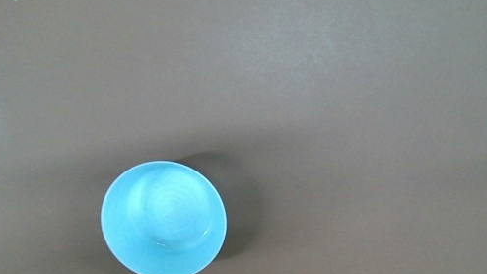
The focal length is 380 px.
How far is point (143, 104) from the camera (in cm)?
38.6
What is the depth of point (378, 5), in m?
0.360
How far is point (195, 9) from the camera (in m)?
0.363
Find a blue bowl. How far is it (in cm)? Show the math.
Location: (163, 212)
Endpoints: (120, 176), (207, 264)
Apparent span = √((207 - 120)² + (264 - 176)²) = 124 px
Real span ≈ 12.1 cm
Depth = focal length · real span / apparent span = 380 · 12.1 / 124 = 37.1 cm
